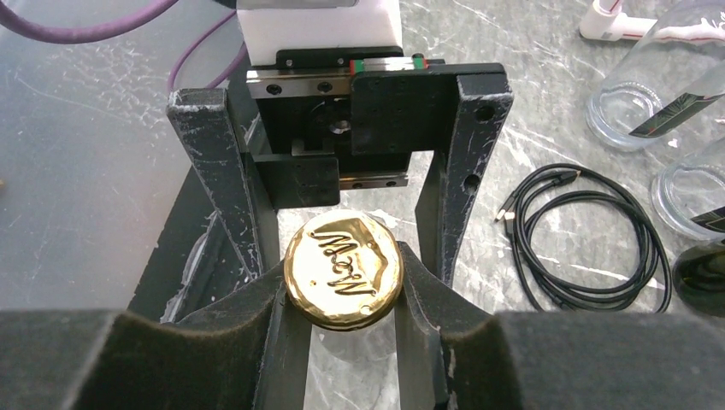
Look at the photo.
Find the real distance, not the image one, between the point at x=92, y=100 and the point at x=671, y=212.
28.4 inches.
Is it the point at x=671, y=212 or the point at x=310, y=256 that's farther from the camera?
The point at x=671, y=212.
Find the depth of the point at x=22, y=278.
16.2 inches.
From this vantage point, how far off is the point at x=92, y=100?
19.1 inches.
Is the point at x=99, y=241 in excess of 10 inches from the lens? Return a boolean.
True
